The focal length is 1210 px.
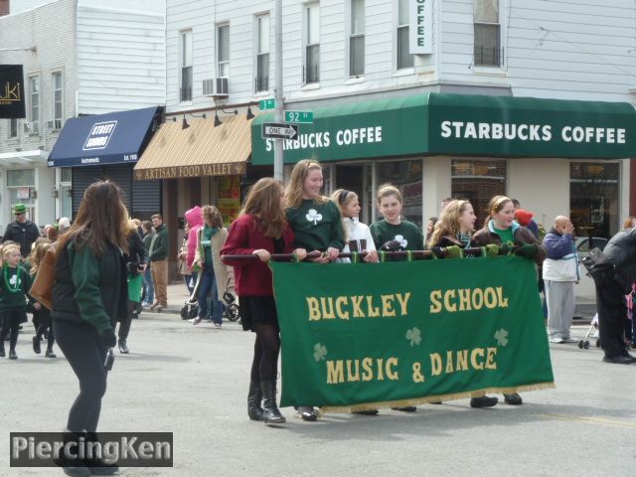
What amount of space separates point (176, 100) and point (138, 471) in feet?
78.2

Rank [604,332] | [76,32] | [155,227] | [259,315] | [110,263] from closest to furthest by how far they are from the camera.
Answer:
[110,263] → [259,315] → [604,332] → [155,227] → [76,32]

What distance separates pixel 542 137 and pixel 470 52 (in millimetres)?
2142

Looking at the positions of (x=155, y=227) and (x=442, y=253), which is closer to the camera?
(x=442, y=253)

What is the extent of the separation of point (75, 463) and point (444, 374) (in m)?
3.55

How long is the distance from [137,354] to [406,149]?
350 inches

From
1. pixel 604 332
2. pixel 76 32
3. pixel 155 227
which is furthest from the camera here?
pixel 76 32

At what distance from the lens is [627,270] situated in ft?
45.9

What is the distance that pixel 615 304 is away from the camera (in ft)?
46.1

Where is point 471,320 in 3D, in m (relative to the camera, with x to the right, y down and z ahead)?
(1.31, 0.70, 10.27)

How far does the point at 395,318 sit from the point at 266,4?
62.0 feet

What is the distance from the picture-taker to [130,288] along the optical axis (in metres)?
16.2

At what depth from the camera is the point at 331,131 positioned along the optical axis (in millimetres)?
24703

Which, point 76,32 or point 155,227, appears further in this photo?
point 76,32

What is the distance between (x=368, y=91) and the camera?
24.6m

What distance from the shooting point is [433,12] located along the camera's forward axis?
2278 cm

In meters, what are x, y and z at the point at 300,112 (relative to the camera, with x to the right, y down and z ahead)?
(-0.33, -2.37, 22.77)

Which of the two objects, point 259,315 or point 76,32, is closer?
point 259,315

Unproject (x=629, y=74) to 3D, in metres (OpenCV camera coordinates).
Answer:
(6.45, -3.41, 25.00)

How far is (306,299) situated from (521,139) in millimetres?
14228

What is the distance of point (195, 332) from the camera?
18.6 m

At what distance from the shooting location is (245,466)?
25.7ft

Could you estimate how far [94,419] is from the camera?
7625 mm
